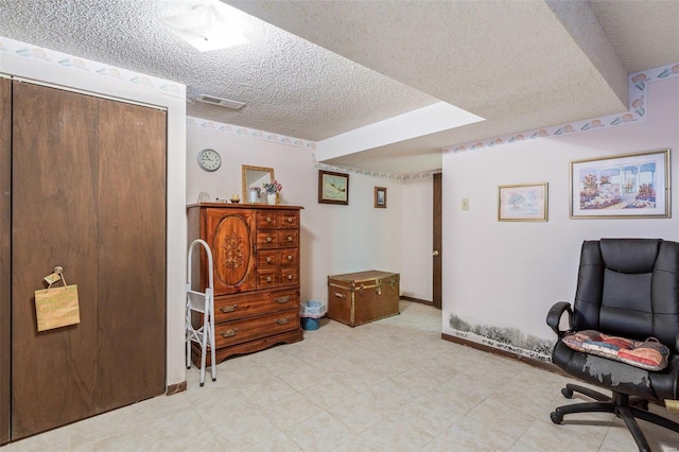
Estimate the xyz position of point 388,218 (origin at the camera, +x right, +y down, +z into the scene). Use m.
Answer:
(0.81, -0.13, 5.40)

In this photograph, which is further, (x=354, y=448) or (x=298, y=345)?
(x=298, y=345)

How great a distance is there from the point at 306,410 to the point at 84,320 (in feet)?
5.15

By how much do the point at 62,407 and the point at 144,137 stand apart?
1.83 m

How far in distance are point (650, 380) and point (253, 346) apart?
9.43ft

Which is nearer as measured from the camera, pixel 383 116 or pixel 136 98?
pixel 136 98

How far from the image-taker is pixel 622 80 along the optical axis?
7.37ft

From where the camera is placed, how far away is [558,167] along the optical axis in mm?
2811

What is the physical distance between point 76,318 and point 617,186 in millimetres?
3896

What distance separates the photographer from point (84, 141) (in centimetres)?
215

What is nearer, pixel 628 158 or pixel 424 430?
pixel 424 430

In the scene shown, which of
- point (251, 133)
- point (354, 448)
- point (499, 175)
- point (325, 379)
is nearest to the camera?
point (354, 448)

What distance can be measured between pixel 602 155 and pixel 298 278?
2912 millimetres

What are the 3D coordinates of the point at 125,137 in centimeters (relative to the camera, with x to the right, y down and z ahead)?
(-148, -61, 228)

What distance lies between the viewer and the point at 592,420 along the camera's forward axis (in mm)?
2094

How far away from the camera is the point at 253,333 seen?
320 centimetres

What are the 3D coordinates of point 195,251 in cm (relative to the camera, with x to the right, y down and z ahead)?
(-137, 25, 315)

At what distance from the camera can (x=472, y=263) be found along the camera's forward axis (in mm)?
3418

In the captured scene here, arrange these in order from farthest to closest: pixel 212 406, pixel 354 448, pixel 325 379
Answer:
pixel 325 379, pixel 212 406, pixel 354 448

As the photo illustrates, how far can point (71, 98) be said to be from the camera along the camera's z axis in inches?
82.8

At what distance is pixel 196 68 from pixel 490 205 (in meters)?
2.83

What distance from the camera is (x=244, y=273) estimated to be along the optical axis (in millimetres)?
3152

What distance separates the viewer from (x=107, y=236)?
223cm
